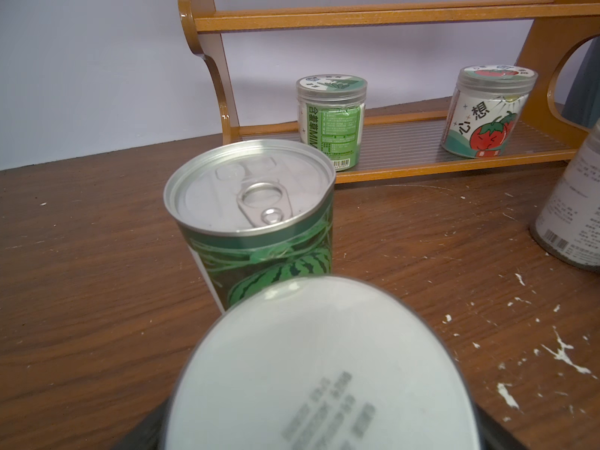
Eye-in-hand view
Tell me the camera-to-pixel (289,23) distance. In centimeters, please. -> 25.1
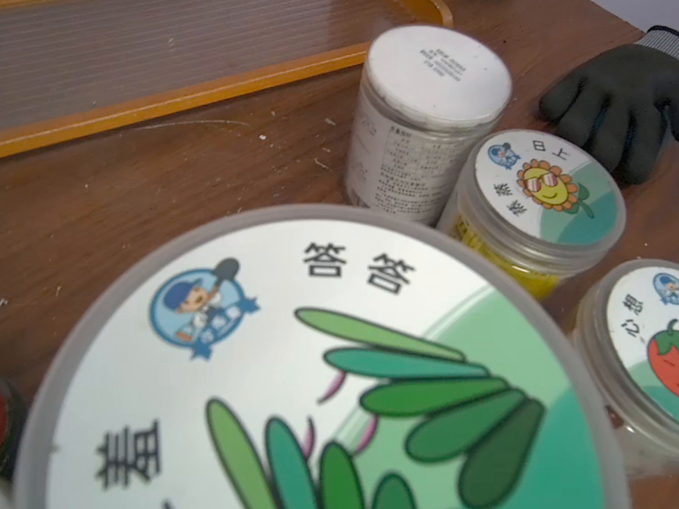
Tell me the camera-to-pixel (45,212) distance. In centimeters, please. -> 29.4
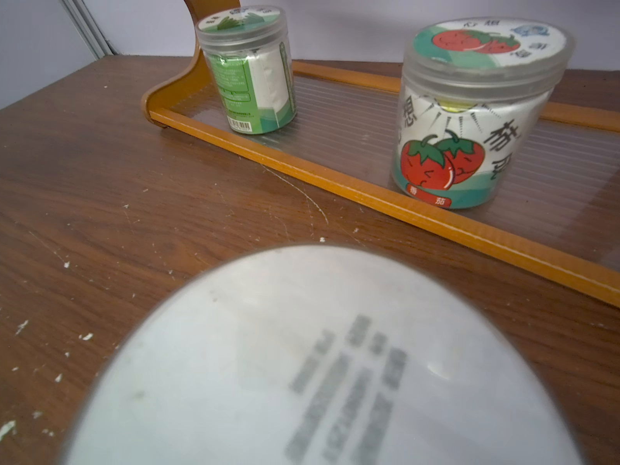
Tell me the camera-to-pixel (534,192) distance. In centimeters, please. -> 20.9
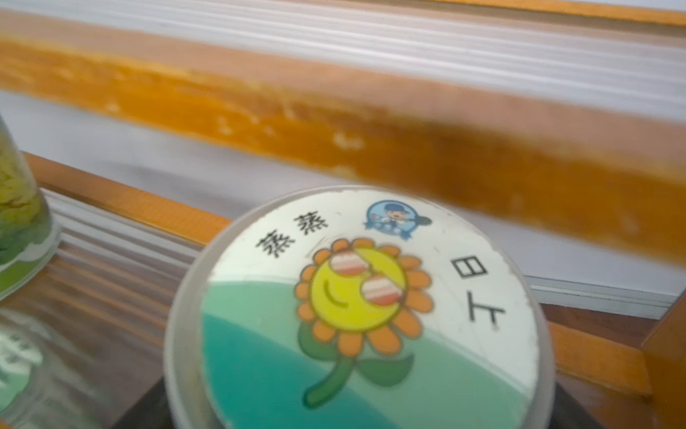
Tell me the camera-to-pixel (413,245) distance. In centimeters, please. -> 8.9
